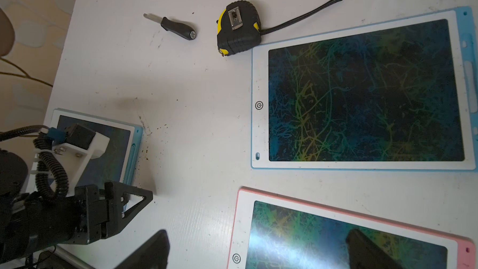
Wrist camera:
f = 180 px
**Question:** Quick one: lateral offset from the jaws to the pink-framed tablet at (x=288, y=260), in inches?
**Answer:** Best guess: 1.8 in right.

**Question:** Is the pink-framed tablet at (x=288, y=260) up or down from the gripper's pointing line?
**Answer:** The gripper should go down.

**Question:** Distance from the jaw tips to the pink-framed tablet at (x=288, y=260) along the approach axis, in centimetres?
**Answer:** 8.9 cm or so.

